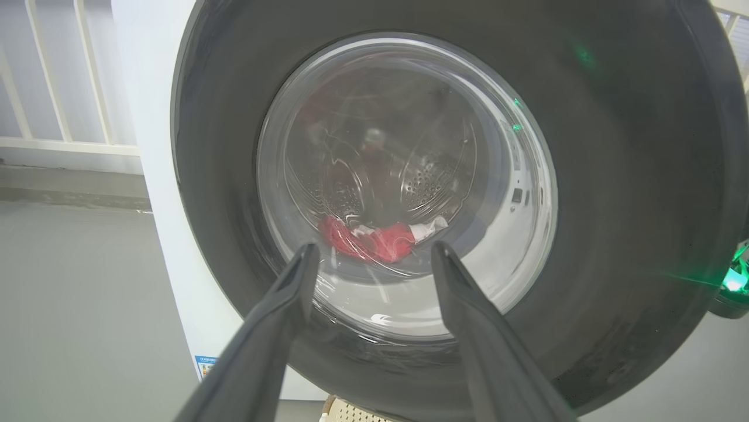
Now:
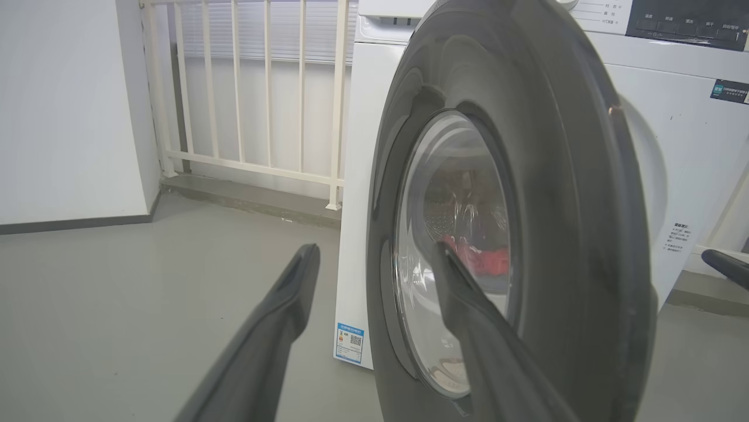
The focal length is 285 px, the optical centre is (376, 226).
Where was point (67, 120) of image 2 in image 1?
out of view
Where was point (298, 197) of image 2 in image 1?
hidden
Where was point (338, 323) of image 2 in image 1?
[196, 356]
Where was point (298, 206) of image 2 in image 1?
hidden
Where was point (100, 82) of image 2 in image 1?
out of view
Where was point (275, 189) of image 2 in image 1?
[127, 173]
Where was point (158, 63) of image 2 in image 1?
out of view
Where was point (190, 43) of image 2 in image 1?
out of view
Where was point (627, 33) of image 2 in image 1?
out of view
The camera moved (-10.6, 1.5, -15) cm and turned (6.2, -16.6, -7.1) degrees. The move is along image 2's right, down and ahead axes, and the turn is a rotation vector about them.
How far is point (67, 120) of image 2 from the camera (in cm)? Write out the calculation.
In image 1: out of view, so can't triangulate
Estimated depth: about 116.4 cm
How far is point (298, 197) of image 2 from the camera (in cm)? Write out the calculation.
In image 1: hidden, so can't triangulate
Estimated depth: about 173.8 cm
